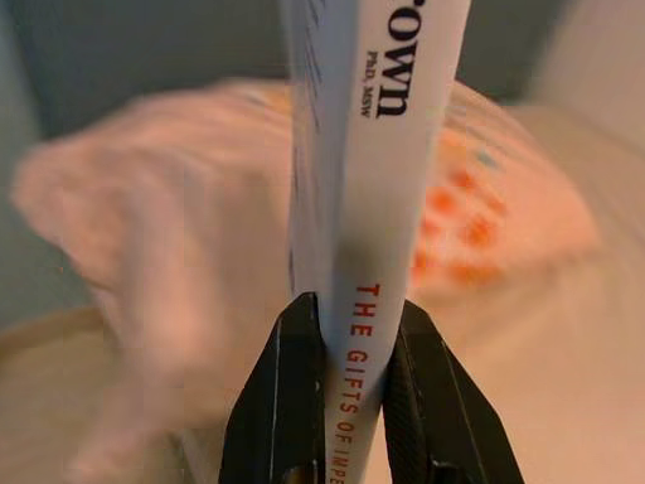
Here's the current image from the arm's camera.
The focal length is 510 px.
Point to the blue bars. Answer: Can't see any blue bars.
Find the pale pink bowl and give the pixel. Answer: No pale pink bowl in this image.
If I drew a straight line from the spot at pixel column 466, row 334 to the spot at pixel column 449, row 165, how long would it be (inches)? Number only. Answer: 7
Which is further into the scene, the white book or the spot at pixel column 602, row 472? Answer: spot at pixel column 602, row 472
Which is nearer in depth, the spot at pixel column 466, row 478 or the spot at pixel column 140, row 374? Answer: spot at pixel column 466, row 478
